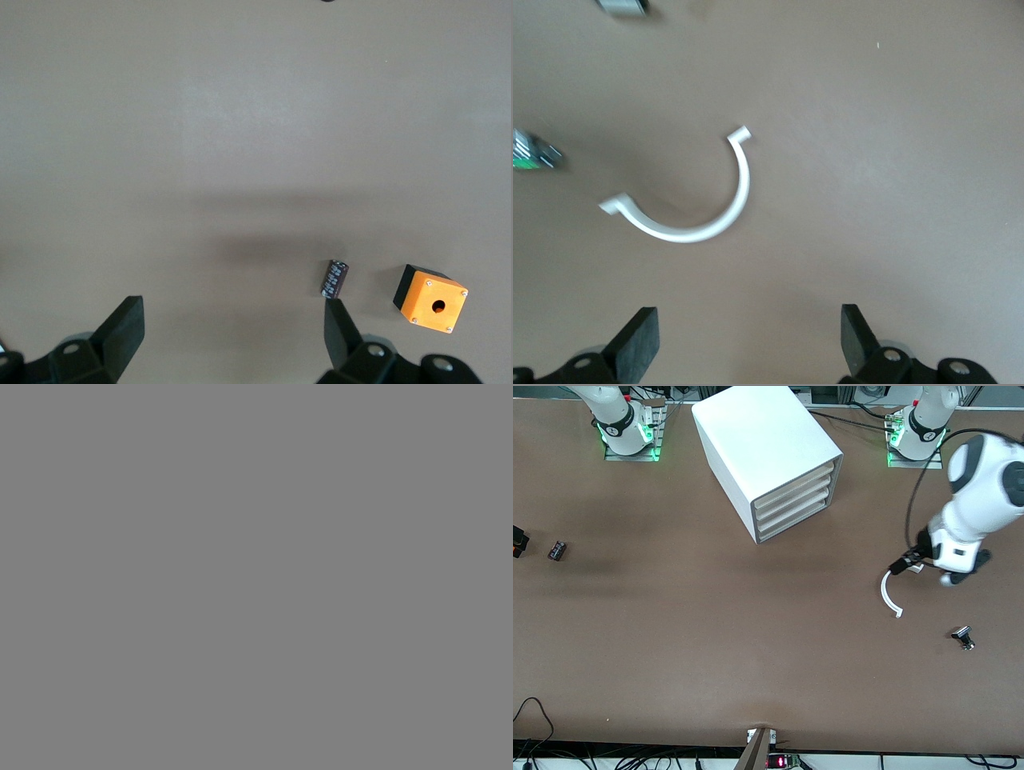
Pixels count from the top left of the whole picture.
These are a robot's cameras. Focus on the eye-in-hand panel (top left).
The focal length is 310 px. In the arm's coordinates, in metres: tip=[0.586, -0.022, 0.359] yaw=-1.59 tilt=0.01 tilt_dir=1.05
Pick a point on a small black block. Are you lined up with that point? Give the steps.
Small black block: at (335, 278)
Spot straight below the gripper: (251, 205)
Gap right in the picture ≈ 0.138 m
Gap up in the picture ≈ -0.122 m
Picture right, in the arm's axes = (cos(yaw), sin(yaw)) = (cos(-1.59), sin(-1.59)) = (-0.019, -1.000)
Picture up, in the arm's axes = (-sin(yaw), cos(yaw)) = (1.000, -0.019)
Move = gap right × picture right + gap up × picture up = 0.138 × (-0.019, -1.000) + (-0.122) × (1.000, -0.019) = (-0.125, -0.136) m
Goal = tip + move = (0.586, -0.022) + (-0.125, -0.136) = (0.461, -0.158) m
Distance to move = √((-0.125)² + (-0.136)²) = 0.185 m
Lined up (within 0.02 m)? 0.185 ≥ 0.02, so no
